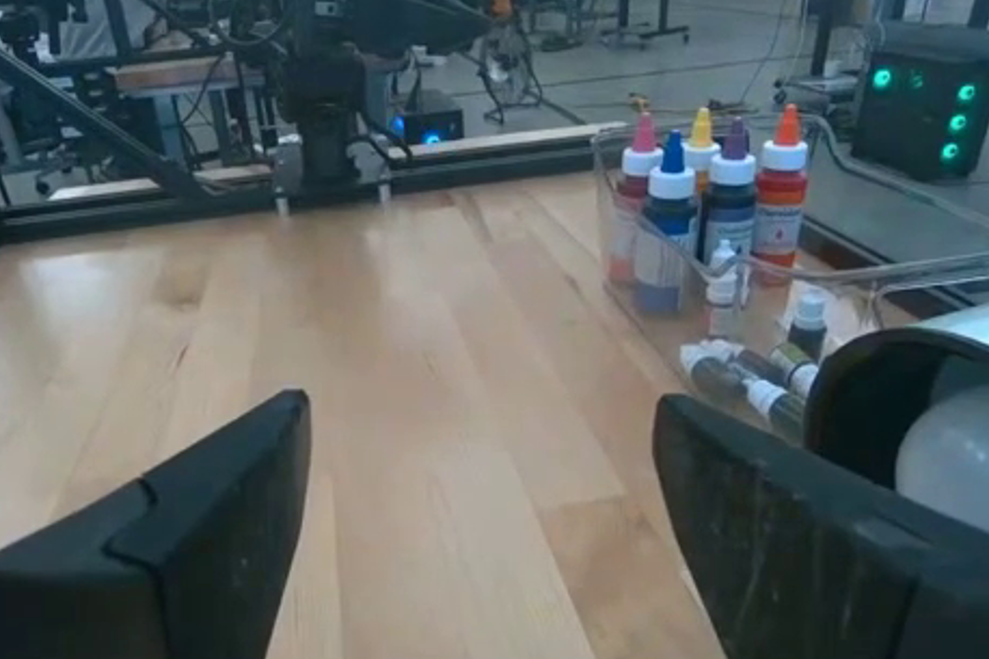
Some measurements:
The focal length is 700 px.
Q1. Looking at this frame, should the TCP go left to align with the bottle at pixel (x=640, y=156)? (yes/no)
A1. no

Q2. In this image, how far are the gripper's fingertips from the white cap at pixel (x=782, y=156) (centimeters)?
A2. 42.4 cm

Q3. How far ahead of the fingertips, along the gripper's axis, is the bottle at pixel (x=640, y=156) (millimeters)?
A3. 364 mm

